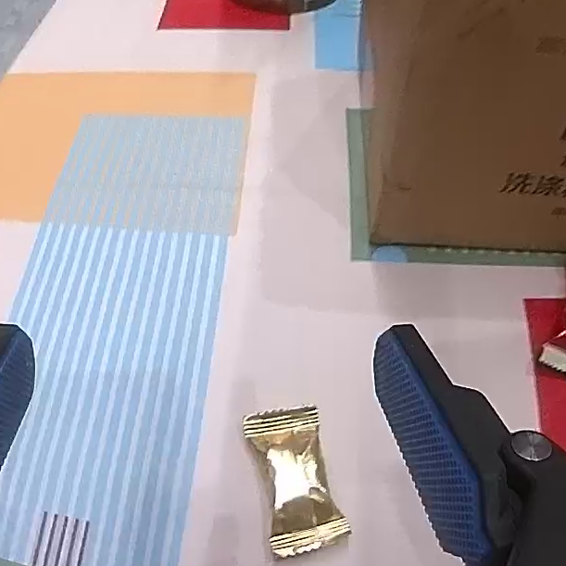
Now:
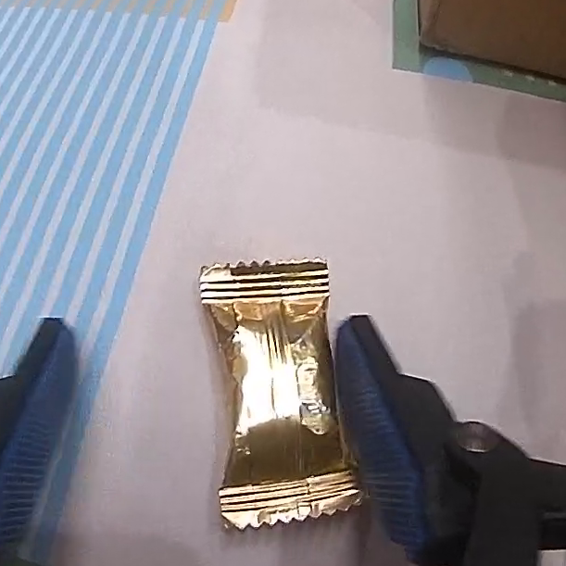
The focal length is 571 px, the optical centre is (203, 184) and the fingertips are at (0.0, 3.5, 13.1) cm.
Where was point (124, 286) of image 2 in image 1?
[196, 431]
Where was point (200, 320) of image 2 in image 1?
[246, 447]
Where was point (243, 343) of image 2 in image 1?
[272, 458]
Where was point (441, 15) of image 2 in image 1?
[382, 224]
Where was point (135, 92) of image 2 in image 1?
[180, 298]
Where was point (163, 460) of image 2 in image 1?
[234, 527]
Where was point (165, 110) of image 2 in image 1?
[203, 312]
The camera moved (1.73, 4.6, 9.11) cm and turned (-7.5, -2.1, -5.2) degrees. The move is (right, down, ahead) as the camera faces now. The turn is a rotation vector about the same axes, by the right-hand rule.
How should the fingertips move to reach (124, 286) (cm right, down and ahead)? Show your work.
In image 1: (196, 431)
Lens distortion: large, but it has little effect on this depth
Without the rotation = (196, 431) rotated by (7.5, 2.1, 5.2) degrees = (199, 346)
Disparity in x = 199 − 124 = 75 px
Pixels from centre = 199 − 203 = -4 px
Depth = (focal length × move right − pixels from centre × move ahead) / disparity = (571 × 1.73 − (-4) × 9.11) / 75 = (987.83 − (-36.44)) / 75 = 1024.27 / 75 = 13.7 cm
Right of the camera = (x − centre x) × depth / focal length = (124 − 203) × 13.7 / 571 = -1.9 cm
Down from the camera = (y − centre y) × depth / focal length = (286 − 184) × 13.7 / 571 = 2.4 cm
Offset = (right, down, depth) − fingertips = (-1.9, 2.4, 13.7) − (0.0, 3.5, 13.1) = (-1.9, -1.1, 0.6) cm
Between the fingers? maybe
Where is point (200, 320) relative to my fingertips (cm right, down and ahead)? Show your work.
In image 1: (246, 447)
Lens distortion: large, but it has little effect on this depth
Without the rotation = (246, 447) rotated by (7.5, 2.1, 5.2) degrees = (245, 365)
Disparity in x = 245 − 200 = 45 px
Pixels from centre = 245 − 203 = 42 px
Depth = (focal length × move right − pixels from centre × move ahead) / disparity = (571 × 1.73 − 42 × 9.11) / 45 = (987.83 − 382.62) / 45 = 605.21 / 45 = 13.4 cm
Right of the camera = (x − centre x) × depth / focal length = (200 − 203) × 13.4 / 571 = -0.1 cm
Down from the camera = (y − centre y) × depth / focal length = (320 − 184) × 13.4 / 571 = 3.2 cm
Offset = (right, down, depth) − fingertips = (-0.1, 3.2, 13.4) − (0.0, 3.5, 13.1) = (-0.1, -0.3, 0.3) cm
Between the fingers? yes
